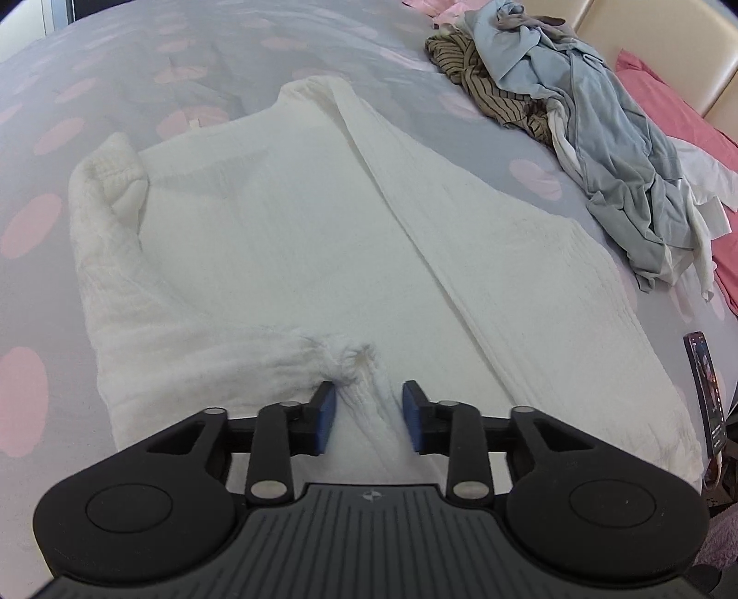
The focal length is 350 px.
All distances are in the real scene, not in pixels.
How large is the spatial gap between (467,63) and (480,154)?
0.205m

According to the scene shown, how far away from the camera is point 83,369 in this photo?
0.139 m

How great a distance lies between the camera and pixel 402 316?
0.667 feet

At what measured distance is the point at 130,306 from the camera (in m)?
0.125

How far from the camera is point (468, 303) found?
0.719 ft

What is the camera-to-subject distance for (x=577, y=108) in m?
0.315

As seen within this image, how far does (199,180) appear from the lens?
221 millimetres

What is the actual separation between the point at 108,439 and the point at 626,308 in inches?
15.93

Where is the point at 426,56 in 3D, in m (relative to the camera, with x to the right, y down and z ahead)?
(0.091, -0.414, 0.450)

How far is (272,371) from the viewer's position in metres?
0.137

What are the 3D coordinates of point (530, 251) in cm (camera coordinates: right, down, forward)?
(13.1, -4.6, 25.9)

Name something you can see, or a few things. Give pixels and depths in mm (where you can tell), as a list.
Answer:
- white robe (286, 240): 211 mm
- phone (706, 392)
- bed (56, 138)
- pink pillow (678, 115)

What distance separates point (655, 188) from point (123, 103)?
23.83 inches

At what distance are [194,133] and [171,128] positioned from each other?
31mm

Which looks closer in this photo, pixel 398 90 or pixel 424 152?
pixel 424 152

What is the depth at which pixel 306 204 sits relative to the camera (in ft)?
0.755

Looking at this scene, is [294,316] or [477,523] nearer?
[477,523]

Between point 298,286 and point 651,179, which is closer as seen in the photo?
point 298,286
